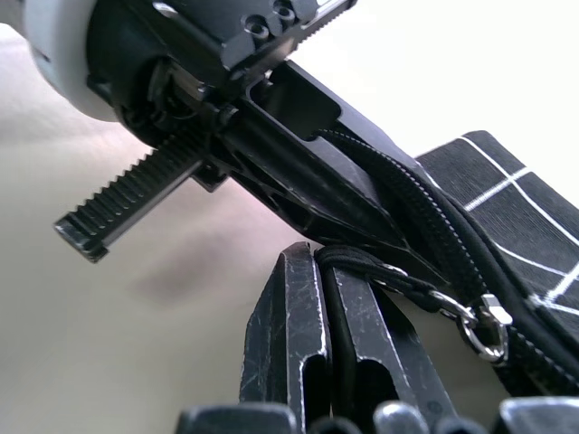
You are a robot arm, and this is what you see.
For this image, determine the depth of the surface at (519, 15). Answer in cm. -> around 23.1 cm
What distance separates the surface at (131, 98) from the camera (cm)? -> around 8.6 cm
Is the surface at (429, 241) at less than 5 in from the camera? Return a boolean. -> true
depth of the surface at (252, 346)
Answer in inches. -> around 2.5 in
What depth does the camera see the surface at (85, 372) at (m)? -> around 0.109 m
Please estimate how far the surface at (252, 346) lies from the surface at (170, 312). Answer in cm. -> around 6.5 cm
